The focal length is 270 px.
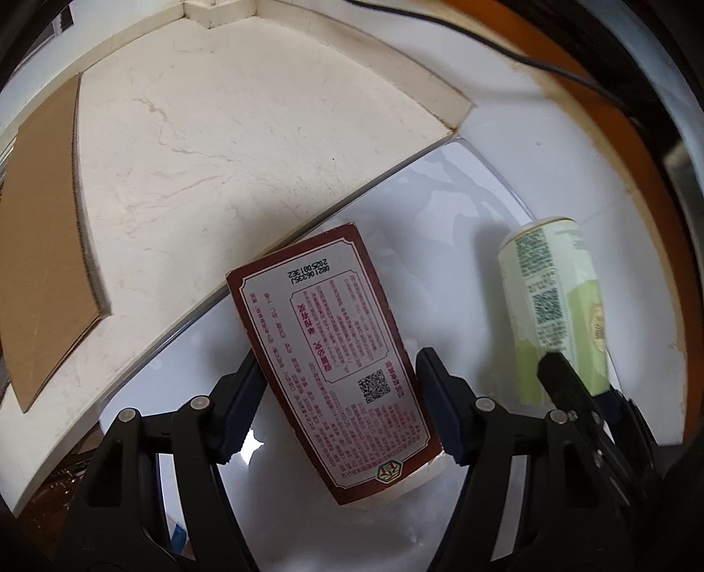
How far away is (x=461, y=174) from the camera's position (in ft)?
0.589

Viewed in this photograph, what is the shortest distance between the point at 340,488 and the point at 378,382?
5.2cm

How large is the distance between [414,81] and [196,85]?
7.56 inches

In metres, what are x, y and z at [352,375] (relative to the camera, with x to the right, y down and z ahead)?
(0.002, 0.037, 0.100)

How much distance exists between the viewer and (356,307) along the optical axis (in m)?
0.104

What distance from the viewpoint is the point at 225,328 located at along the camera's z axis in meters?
0.122

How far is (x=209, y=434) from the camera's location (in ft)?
0.208

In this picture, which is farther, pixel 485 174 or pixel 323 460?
pixel 485 174

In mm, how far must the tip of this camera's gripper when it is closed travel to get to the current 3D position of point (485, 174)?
172

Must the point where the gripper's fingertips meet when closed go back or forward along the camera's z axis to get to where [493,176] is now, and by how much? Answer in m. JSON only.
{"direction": "forward", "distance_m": 0.057}

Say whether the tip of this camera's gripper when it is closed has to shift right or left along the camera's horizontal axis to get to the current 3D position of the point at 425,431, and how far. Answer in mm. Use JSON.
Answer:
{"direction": "right", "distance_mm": 34}

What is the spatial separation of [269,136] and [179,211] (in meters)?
0.077

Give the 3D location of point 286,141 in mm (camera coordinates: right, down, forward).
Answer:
(-40, -91, 160)

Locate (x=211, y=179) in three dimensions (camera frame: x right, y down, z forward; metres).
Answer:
(-0.082, -0.061, 0.141)

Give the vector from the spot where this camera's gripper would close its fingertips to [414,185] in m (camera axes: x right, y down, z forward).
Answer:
(0.045, -0.098, 0.038)

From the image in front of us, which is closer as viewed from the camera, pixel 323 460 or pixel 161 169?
pixel 323 460

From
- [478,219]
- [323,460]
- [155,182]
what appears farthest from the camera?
[478,219]

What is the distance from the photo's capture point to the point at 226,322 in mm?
123

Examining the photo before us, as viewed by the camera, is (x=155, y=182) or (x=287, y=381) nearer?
(x=287, y=381)

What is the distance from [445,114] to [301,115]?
12.5 cm

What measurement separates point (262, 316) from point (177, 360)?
62mm

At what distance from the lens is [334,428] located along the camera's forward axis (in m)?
0.097

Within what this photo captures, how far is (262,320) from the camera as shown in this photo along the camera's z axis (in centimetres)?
9.4

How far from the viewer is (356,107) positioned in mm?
183

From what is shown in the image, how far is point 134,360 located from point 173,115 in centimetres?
17.7

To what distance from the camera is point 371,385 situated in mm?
102

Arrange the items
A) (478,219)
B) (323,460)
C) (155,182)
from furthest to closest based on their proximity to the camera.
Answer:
(478,219)
(155,182)
(323,460)
